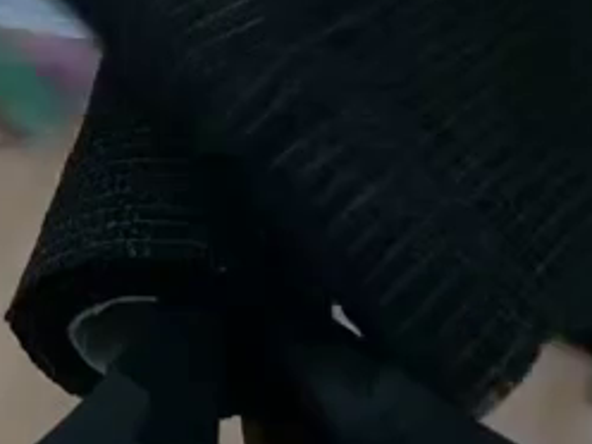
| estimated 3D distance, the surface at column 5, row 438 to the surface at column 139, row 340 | 15.8 inches. |
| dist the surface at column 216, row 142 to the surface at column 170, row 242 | 0.6 inches. |
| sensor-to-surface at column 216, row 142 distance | 3.8 inches. |
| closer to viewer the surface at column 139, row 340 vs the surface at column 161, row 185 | The surface at column 139, row 340. |
